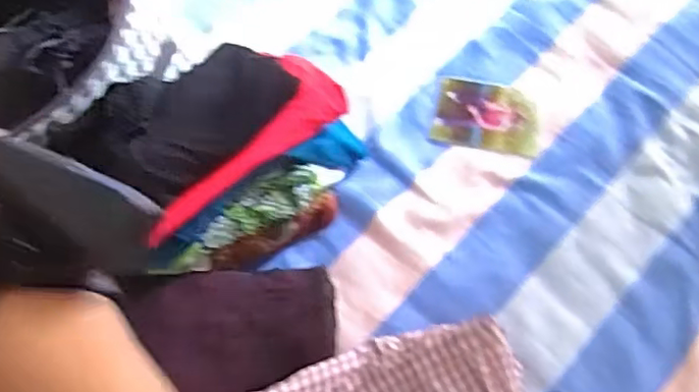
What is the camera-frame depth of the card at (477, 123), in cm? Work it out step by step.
Opposite edges: (434, 108), (538, 126)
Actual size parallel to the image plane: about 12.3 cm
Apparent size = sqrt((538 - 434)^2 + (126 - 108)^2) = 106 px
Focal length: about 620 px
Depth = focal length * actual size / apparent size = 620 * 12.3 / 106 = 71.9 cm
